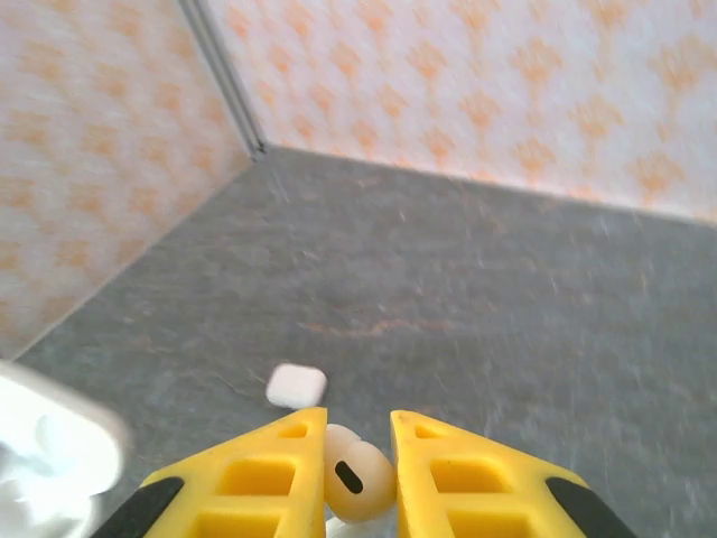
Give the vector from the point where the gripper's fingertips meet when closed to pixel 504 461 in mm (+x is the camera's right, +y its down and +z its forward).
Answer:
(22, -4, -25)

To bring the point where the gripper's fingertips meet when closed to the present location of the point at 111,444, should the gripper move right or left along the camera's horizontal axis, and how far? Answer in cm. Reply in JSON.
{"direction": "left", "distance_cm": 7.2}

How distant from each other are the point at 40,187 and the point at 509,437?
2.376 feet

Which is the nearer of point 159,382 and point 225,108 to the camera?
point 159,382

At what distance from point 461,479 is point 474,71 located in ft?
1.867

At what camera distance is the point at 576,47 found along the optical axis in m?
0.465

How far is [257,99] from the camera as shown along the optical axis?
84.9 centimetres

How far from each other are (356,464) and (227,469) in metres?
0.030

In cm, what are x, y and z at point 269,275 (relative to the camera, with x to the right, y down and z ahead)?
(-12.8, 1.3, 60.1)

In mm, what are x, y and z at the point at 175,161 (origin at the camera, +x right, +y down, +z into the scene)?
(-350, -193, 813)

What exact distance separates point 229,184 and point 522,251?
0.541 meters

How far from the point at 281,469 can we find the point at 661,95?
0.540 metres

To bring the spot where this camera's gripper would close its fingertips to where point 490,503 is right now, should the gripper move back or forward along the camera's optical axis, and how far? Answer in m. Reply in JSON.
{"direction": "back", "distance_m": 0.036}

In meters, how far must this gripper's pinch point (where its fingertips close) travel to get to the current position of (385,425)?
0.337

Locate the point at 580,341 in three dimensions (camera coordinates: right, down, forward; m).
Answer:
(0.210, 0.073, 0.419)

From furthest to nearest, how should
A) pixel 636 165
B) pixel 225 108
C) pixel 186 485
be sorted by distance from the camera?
pixel 225 108 → pixel 636 165 → pixel 186 485

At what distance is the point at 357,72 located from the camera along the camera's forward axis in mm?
659

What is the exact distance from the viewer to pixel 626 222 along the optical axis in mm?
510

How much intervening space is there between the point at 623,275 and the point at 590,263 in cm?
3.4

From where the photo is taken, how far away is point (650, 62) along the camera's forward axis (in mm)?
436

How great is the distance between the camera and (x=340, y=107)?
73.0cm

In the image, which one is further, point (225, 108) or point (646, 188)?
point (225, 108)

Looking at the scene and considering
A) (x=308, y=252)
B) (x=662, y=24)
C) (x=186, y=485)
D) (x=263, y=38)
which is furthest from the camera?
(x=263, y=38)

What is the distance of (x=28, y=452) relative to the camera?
0.124 meters

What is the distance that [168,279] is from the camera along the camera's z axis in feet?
2.141

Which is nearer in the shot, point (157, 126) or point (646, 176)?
point (646, 176)

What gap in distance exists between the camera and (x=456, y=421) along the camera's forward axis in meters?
0.395
